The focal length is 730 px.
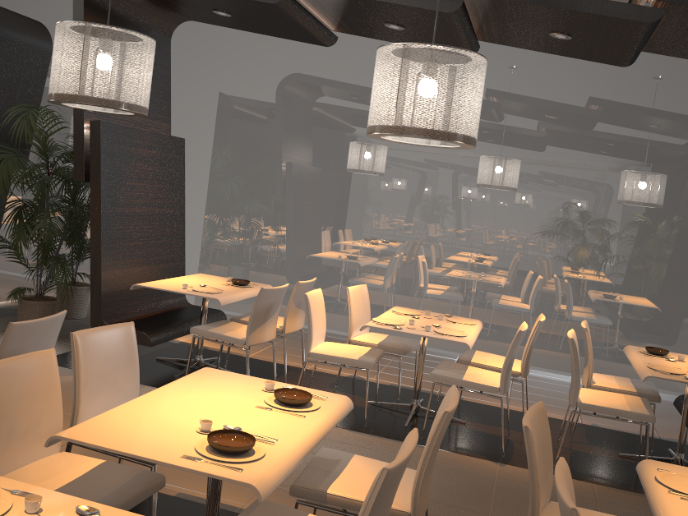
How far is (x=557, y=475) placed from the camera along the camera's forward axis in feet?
7.55

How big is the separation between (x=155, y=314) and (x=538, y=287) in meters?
3.92

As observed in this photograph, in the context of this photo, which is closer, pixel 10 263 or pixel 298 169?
pixel 298 169

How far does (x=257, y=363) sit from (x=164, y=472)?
2.65 meters

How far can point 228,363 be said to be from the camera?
6.54m

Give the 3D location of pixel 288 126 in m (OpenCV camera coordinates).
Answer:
(-0.63, -1.51, 8.29)

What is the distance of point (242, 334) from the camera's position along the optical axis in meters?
5.62

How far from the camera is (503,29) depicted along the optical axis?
5567 millimetres

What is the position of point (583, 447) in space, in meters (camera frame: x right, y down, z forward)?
(1.76, 1.39, 5.48)

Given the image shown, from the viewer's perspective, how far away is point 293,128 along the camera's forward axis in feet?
27.2

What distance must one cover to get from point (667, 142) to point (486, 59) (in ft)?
13.5

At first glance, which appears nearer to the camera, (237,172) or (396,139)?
(396,139)

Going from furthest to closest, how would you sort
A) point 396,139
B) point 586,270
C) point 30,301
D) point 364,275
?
point 364,275, point 586,270, point 30,301, point 396,139

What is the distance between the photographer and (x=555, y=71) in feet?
24.6

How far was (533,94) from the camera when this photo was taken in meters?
7.57

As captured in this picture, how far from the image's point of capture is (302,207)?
8.30 m

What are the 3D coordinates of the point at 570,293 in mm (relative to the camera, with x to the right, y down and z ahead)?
(2336, 366, 7602)

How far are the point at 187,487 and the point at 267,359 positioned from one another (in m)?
3.01

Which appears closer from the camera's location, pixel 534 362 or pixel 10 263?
pixel 534 362

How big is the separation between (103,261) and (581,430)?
401cm

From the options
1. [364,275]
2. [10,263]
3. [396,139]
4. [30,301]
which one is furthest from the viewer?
[10,263]

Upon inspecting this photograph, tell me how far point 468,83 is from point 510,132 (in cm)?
397

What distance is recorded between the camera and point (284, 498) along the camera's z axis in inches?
155
